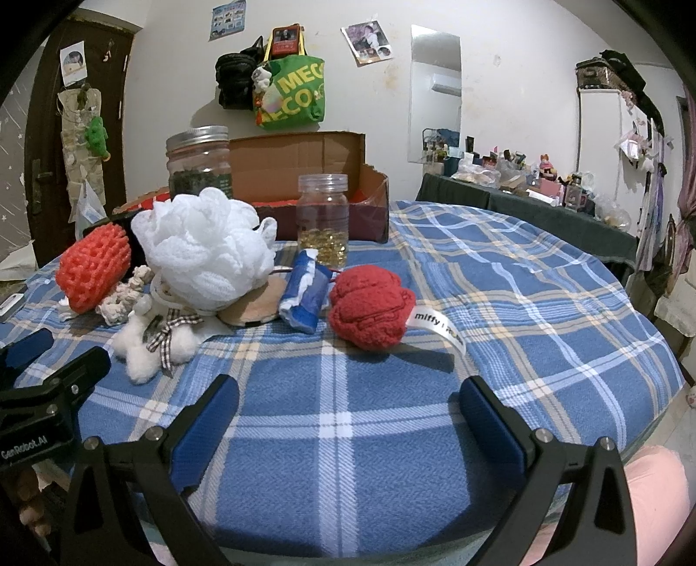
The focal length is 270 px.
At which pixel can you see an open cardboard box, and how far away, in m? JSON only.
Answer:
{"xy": [305, 161], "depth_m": 0.458}

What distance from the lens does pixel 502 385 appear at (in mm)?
113

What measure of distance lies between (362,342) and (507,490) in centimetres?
9.4

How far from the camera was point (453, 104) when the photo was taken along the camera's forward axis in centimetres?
107.9

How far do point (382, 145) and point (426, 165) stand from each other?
26.7 centimetres

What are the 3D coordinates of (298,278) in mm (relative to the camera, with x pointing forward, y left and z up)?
(169, 32, 15)

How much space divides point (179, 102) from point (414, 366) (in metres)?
1.720

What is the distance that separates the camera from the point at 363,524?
6.3 cm

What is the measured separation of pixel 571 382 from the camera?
0.352ft

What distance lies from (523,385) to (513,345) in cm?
3.3

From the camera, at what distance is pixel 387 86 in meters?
1.033

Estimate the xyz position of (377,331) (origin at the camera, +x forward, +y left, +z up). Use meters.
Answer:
(0.125, -0.014, -0.014)

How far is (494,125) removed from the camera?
44.39 inches

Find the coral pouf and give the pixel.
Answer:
(94, 266)

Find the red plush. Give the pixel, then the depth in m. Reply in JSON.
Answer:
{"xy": [370, 307], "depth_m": 0.129}

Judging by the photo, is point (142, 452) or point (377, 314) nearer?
point (142, 452)

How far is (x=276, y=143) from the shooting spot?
0.434m

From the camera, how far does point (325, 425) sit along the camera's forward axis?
0.322ft

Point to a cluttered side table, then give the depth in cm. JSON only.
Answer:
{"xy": [544, 196], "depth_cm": 84.2}

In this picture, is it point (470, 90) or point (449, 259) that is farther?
point (470, 90)

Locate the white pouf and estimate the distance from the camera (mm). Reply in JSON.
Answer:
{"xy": [209, 253], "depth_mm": 117}

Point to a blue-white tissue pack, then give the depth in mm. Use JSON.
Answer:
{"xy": [305, 298], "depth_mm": 156}

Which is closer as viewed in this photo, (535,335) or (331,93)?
(535,335)
